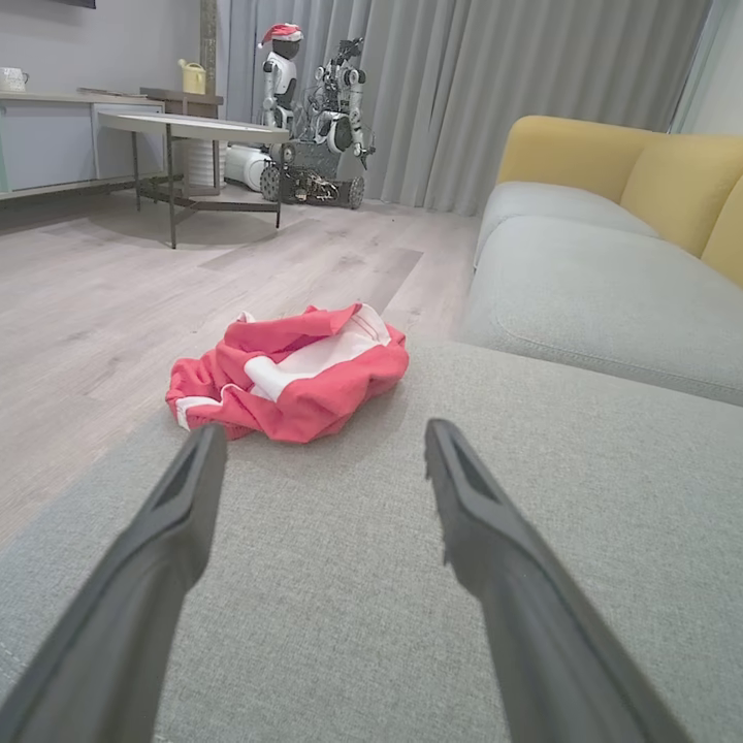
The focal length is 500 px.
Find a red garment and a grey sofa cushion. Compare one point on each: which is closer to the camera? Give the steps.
Red garment: at (292, 369), depth ≈ 35.7 cm
Grey sofa cushion: at (594, 300), depth ≈ 78.2 cm
Depths: 35.7 < 78.2
Answer: red garment
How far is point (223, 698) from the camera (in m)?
0.22
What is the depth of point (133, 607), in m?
0.07
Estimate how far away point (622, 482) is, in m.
0.34
